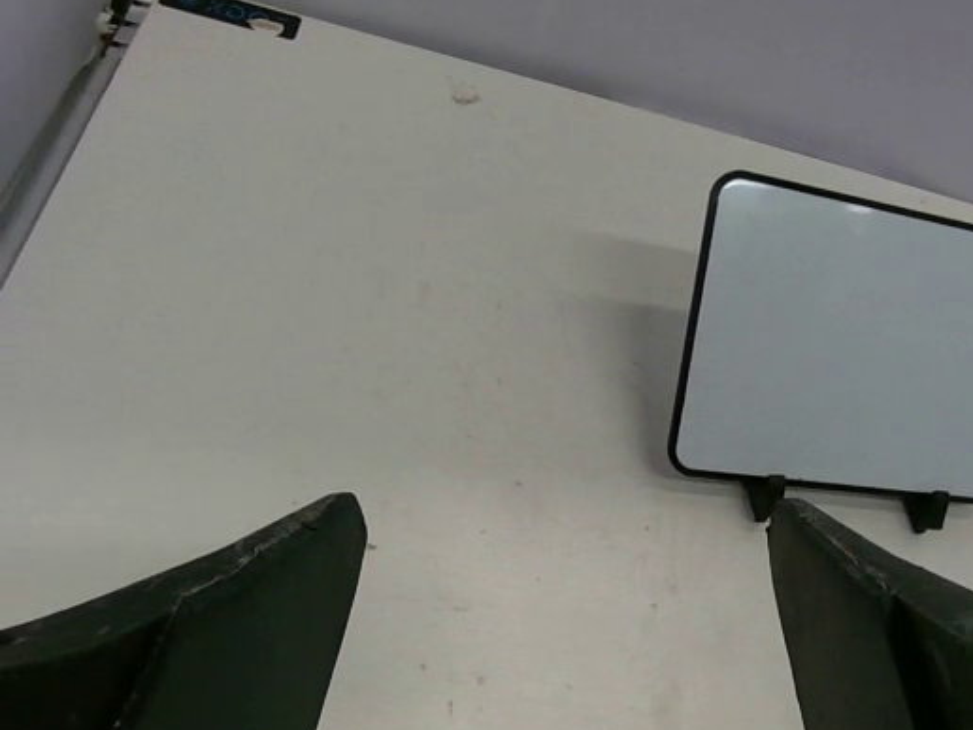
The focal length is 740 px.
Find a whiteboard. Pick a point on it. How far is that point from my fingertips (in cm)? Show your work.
Where the fingertips would meet: pixel (562, 513), depth ≈ 14.9 cm
Whiteboard: pixel (860, 355), depth ≈ 54.1 cm
Forward = object depth − fingertip depth = 54.1 − 14.9 = 39.2 cm
Right of the fingertips ≈ 20.4 cm
Down from the fingertips ≈ -7.1 cm
Distance = √(forward² + right² + down²) = √(39.2² + 20.4² + (-7.1)²) = 44.8 cm
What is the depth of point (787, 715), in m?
0.486
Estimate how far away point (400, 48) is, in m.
0.684
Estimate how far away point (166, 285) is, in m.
0.502
